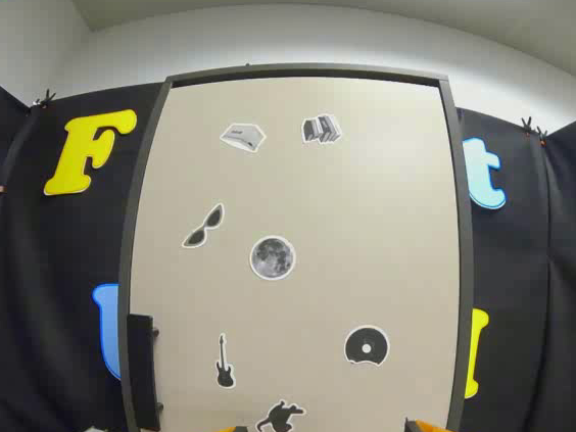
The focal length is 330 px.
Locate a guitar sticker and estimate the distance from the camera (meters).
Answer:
[222, 366], 0.305 meters

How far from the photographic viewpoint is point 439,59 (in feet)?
3.304

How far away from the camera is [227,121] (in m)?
0.371

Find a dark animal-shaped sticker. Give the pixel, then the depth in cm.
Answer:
(281, 417), 28.3 cm

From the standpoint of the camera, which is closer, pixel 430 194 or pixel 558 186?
pixel 430 194

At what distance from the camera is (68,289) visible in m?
0.689

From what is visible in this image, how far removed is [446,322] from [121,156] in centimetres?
83.5

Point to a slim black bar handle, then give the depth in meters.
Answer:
(143,373), 0.309 meters

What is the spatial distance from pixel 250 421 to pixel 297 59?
1067 millimetres

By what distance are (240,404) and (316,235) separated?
0.711 feet

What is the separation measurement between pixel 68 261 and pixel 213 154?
0.612 m

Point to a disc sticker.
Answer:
[366,346]

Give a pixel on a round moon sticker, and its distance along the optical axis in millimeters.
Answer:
(274,257), 326 millimeters

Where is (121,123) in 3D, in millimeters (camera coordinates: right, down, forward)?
(-460, -318, 820)

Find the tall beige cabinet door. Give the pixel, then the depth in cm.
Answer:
[318, 313], 30.7 cm

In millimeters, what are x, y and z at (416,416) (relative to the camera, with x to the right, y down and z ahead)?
(129, 229, 263)

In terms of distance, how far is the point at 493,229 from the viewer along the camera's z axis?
0.764m

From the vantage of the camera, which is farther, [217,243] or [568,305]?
[568,305]

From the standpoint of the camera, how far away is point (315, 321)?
305 millimetres

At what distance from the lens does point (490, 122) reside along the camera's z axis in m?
0.832

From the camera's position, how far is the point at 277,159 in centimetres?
35.1

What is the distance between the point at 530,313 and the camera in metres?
0.688
